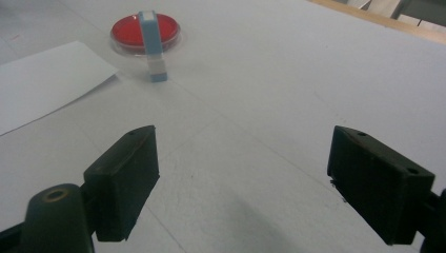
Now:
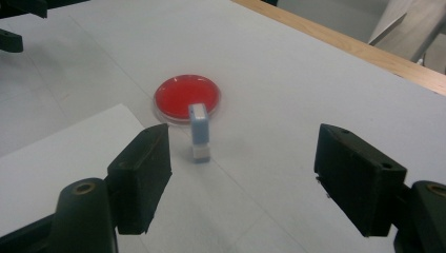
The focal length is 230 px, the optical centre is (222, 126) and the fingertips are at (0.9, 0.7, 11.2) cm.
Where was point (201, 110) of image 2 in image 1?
[150, 13]
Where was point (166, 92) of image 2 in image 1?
[123, 27]
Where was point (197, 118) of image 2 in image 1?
[146, 19]
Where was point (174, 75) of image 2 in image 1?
[131, 13]
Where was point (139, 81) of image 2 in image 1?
[95, 22]
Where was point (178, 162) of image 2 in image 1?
[135, 83]
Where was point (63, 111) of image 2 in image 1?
[13, 48]
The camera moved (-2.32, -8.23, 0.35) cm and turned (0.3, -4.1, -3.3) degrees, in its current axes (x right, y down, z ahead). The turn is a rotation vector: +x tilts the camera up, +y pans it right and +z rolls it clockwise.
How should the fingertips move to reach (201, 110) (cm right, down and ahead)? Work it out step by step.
In image 1: (150, 13)
Lens distortion: small
Corrected for the turn = (150, 13) rotated by (-0.3, 4.1, 3.3) degrees = (174, 13)
Shift in y = 13 - 110 = -97 px
Pixels from centre = 13 - 126 = -113 px
Depth = (focal length × move down - pixels from centre × move ahead) / shift = (230 × (-8.23) - (-113) × 0.35) / (-97) = (-1892.9 - (-39.55)) / (-97) = -1853.35 / (-97) = 19.1 cm
Right of the camera = (x - centre x) × depth / focal length = (201 - 222) × 19.1 / 230 = -1.7 cm
Down from the camera = (y - centre y) × depth / focal length = (110 - 126) × 19.1 / 230 = -1.3 cm
Offset = (right, down, depth) - fingertips = (-1.7, -1.3, 19.1) - (0.9, 0.7, 11.2) = (-2.6, -2.0, 7.9) cm
Would closing now pinch that exact spot? no
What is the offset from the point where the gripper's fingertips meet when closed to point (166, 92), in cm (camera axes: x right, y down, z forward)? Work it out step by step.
In image 1: (123, 27)
Lens distortion: small
Corrected for the turn = (123, 27) rotated by (-0.3, 4.1, 3.3) degrees = (148, 26)
Shift in y = 26 - 92 = -66 px
Pixels from centre = 26 - 126 = -100 px
Depth = (focal length × move down - pixels from centre × move ahead) / shift = (230 × (-8.23) - (-100) × 0.35) / (-66) = (-1892.9 - (-35)) / (-66) = -1857.9 / (-66) = 28.2 cm
Right of the camera = (x - centre x) × depth / focal length = (166 - 222) × 28.2 / 230 = -6.9 cm
Down from the camera = (y - centre y) × depth / focal length = (92 - 126) × 28.2 / 230 = -4.2 cm
Offset = (right, down, depth) - fingertips = (-6.9, -4.2, 28.2) - (0.9, 0.7, 11.2) = (-7.8, -4.9, 17.0) cm
Would closing now pinch that exact spot? no
